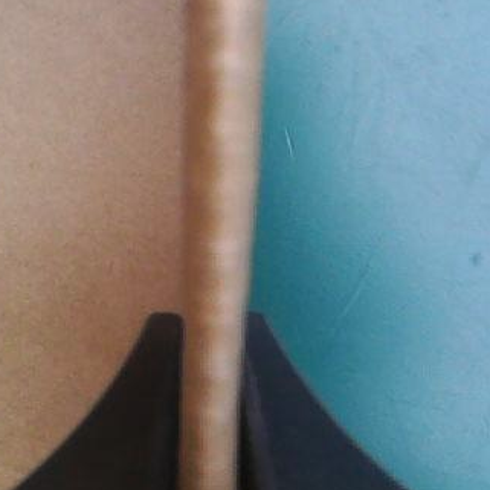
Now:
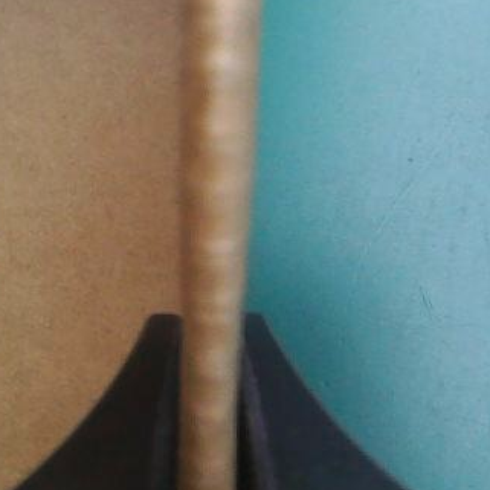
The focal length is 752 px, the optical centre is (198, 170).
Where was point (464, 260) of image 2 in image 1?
[335, 103]
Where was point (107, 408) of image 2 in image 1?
on the gripper
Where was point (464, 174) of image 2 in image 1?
[345, 9]
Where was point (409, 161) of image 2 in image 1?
out of view
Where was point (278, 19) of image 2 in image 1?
out of view
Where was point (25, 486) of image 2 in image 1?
on the gripper
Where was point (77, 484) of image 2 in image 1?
on the gripper
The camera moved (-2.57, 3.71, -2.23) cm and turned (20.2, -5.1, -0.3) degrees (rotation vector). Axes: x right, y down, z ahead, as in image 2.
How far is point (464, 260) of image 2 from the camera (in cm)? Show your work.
In image 1: (335, 103)
Lens distortion: small
Corrected for the turn = (335, 103) rotated by (-20.2, 5.1, 0.3) degrees = (411, 376)
Parallax in y = 376 - 260 = 116 px
Pixels from centre = 376 - 170 = 206 px
Depth = (focal length × move down - pixels from centre × move ahead) / parallax = (752 × 3.71 - 206 × (-2.23)) / 116 = (2789.92 - (-459.38)) / 116 = 3249.3 / 116 = 28.0 cm
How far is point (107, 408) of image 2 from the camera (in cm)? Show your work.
In image 1: it moves with the camera, so can't triangulate
Depth by eye ≈ 8.9 cm
